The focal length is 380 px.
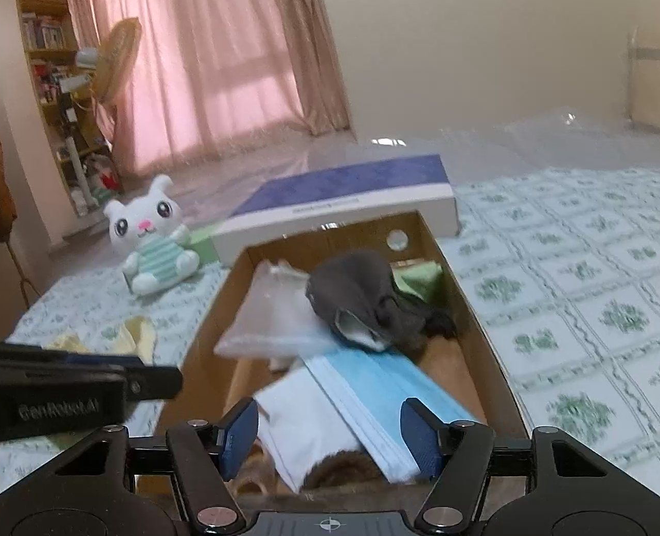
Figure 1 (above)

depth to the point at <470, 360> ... 0.27 m
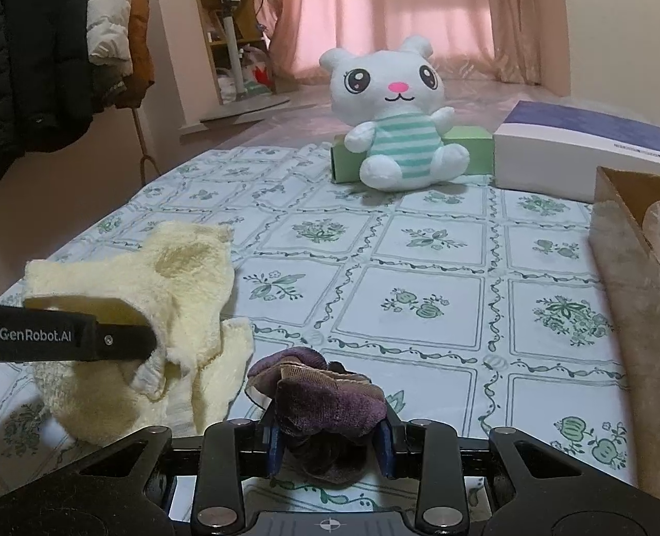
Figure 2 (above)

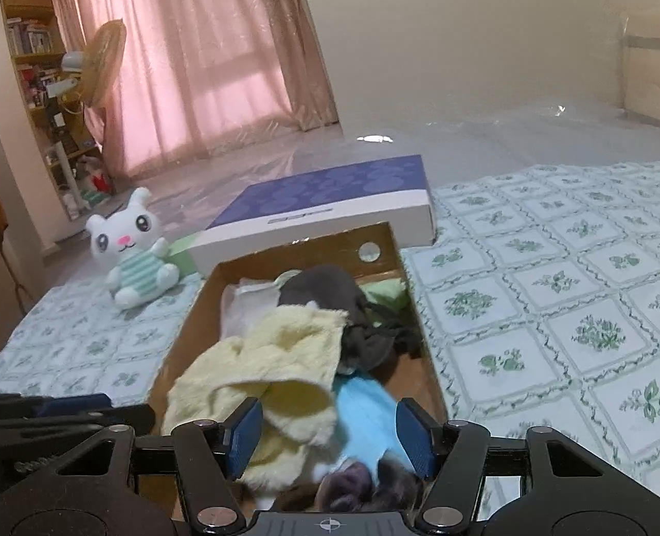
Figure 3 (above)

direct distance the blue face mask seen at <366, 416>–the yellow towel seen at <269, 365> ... 0.08 m
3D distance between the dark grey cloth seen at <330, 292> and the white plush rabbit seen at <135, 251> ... 0.37 m
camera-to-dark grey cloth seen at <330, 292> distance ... 0.33 m
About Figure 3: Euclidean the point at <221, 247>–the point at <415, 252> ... 0.27 m
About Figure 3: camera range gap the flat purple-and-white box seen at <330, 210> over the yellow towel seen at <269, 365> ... 0.29 m
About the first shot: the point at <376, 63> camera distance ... 1.19 m
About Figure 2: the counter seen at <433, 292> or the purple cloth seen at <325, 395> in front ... the purple cloth
